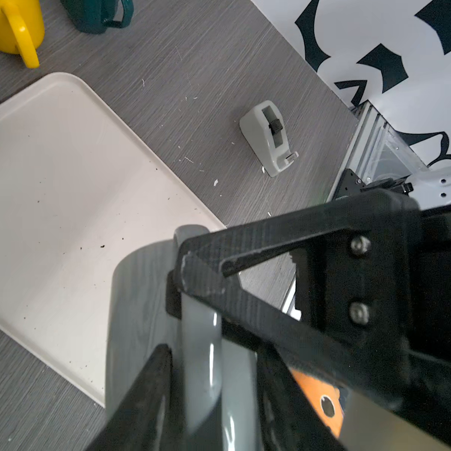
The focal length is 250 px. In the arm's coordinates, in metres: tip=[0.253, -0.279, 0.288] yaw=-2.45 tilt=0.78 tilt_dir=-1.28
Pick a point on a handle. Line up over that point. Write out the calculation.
Handle: pixel (200, 351)
Where the gripper would land: (210, 361)
Offset right in the picture ≈ -0.008 m
Offset up in the picture ≈ 0.006 m
Picture right, in the arm's axes = (cos(yaw), sin(yaw)) = (cos(-2.45), sin(-2.45)) = (-0.770, -0.638)
Picture up, in the arm's axes = (-sin(yaw), cos(yaw)) = (0.638, -0.770)
Move = offset right × picture right + offset up × picture up = -0.008 × (-0.770, -0.638) + 0.006 × (0.638, -0.770) = (0.010, 0.000) m
New position = tip + move = (0.253, -0.279) + (0.010, 0.000) = (0.263, -0.279) m
Distance to move = √(0.010² + 0.000²) = 0.010 m
Lined up before the move (within 0.02 m)? 0.010 < 0.02, so yes
